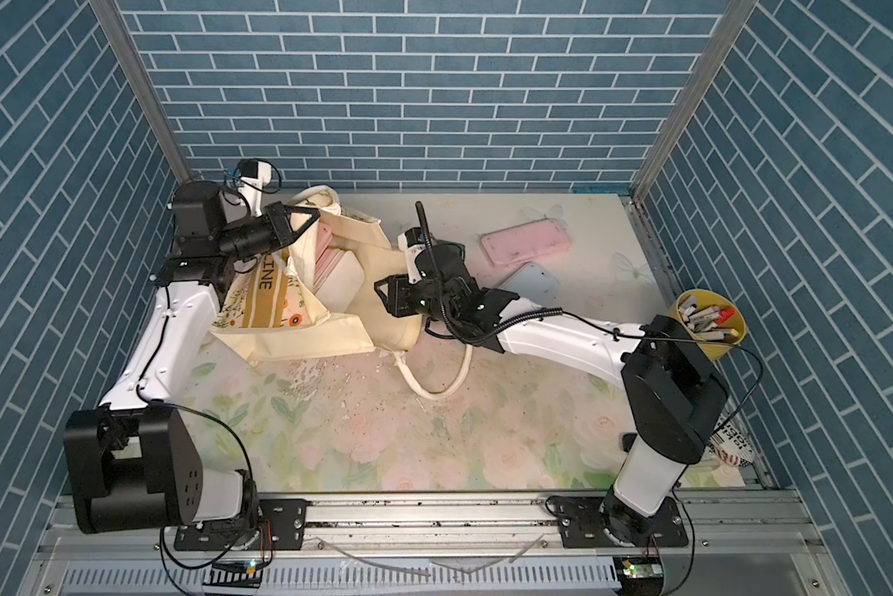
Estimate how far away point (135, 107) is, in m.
1.017
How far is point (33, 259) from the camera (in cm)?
71.7
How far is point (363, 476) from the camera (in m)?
0.805
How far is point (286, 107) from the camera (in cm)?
106.9
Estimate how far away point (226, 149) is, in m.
1.170
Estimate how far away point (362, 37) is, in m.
0.944
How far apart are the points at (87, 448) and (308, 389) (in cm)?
51.4
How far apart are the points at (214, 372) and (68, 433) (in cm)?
52.8
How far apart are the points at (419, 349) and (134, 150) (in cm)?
73.8
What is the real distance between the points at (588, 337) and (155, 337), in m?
0.478
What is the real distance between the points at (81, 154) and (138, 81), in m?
0.234
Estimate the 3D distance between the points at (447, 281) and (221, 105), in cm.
72.5
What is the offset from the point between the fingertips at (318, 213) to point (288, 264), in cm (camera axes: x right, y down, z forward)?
-3.9, 8.1, -5.0
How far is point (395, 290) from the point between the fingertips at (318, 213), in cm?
18.0
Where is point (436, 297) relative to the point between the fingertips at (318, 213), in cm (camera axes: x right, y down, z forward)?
18.9, 12.5, -10.1
